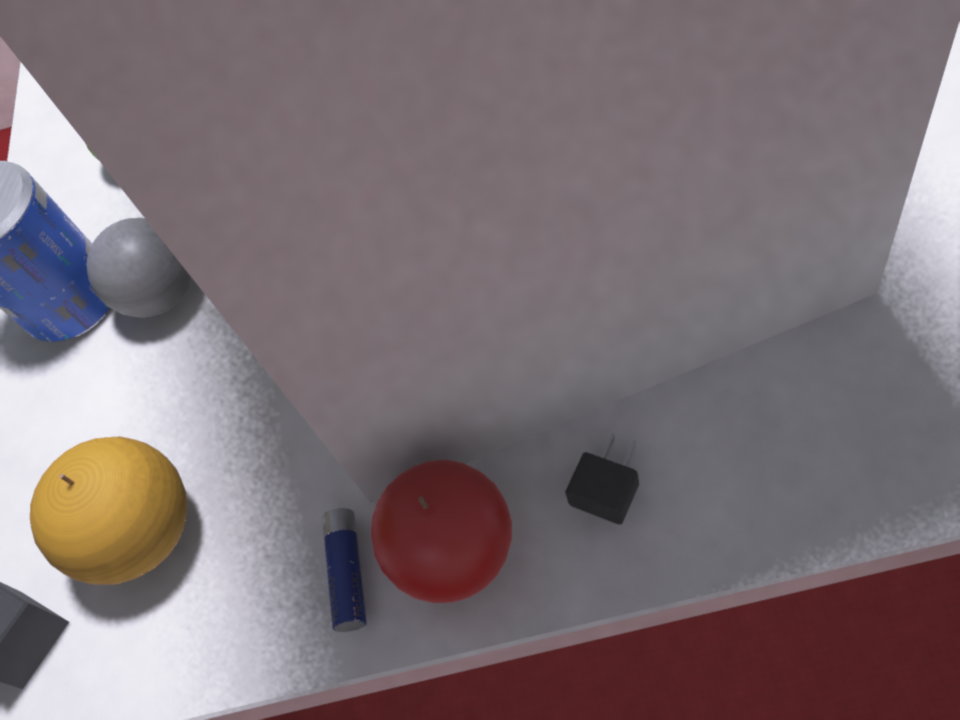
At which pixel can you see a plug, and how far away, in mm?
(603, 485), 490 mm

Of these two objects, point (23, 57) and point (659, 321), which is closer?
point (23, 57)

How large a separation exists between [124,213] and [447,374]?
0.370m

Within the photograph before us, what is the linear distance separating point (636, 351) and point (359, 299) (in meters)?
0.177

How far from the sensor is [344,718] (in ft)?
4.327

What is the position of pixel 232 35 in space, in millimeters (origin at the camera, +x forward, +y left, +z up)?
(271, 73, 96)

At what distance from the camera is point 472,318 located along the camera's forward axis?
0.424 m

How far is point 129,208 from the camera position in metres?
0.700

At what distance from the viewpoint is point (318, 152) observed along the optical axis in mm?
317

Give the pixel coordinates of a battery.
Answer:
(343, 570)

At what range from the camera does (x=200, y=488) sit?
56.3 centimetres

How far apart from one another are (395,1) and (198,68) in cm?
6.3

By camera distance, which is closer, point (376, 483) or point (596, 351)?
point (596, 351)

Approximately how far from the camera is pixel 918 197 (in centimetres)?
56.7

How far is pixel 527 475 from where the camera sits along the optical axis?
525 mm

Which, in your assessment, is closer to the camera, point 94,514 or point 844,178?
point 844,178

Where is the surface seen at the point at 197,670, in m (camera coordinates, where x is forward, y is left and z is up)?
(0.505, 0.155, -0.170)

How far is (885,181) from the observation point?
0.449 metres

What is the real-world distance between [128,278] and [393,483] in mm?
242
